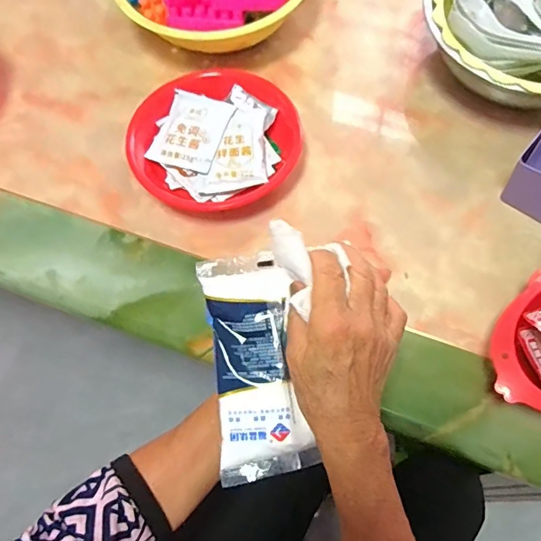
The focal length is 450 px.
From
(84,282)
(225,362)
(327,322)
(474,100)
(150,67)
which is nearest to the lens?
(327,322)

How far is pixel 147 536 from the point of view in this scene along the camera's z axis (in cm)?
31.4

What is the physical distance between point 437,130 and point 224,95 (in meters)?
0.258

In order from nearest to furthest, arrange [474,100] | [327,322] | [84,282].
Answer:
[327,322]
[84,282]
[474,100]

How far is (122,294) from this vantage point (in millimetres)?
504

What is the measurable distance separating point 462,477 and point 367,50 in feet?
1.840

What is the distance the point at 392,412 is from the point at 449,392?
0.061 metres

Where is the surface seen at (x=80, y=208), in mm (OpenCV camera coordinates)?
(-216, -66, 567)

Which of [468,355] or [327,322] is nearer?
[327,322]

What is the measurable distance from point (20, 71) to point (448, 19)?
1.783ft

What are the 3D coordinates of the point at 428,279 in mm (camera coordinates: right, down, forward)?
(170, 12, 475)

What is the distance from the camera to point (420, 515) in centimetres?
48.3

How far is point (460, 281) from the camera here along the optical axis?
0.469 m

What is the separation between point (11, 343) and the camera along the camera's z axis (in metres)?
1.071

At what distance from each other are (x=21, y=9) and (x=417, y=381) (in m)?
0.744

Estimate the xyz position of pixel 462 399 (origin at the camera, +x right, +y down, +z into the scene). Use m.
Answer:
(0.186, 0.124, 0.408)

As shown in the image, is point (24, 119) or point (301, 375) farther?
point (24, 119)

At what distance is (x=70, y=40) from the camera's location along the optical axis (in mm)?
702

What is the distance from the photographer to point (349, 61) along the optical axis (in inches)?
25.27

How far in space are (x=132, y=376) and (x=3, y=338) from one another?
0.350 m

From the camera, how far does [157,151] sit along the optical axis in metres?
0.558

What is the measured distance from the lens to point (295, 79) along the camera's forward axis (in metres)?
0.629

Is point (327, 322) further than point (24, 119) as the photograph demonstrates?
No
